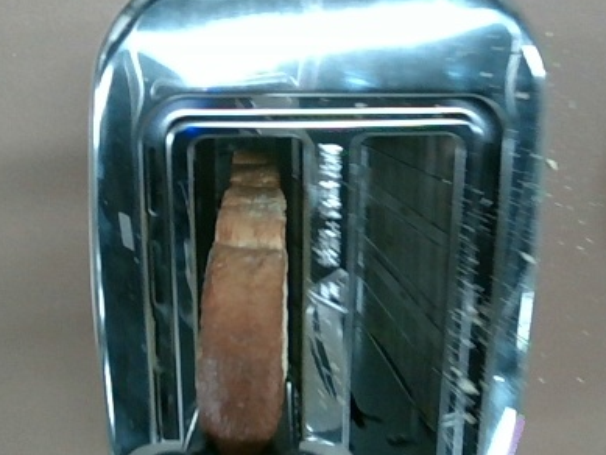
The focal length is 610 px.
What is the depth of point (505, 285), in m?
0.210
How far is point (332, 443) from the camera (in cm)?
21.8
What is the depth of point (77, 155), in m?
0.358
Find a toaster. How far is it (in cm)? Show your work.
Pixel: (385, 77)
Opposite edges: (91, 208), (534, 236)
Apparent size = √((534 - 91)² + (236 - 208)²) = 444 px
Real size ≈ 14.9 cm
Distance from the camera = focal length · real size / apparent size = 610 · 14.9 / 444 = 20.5 cm
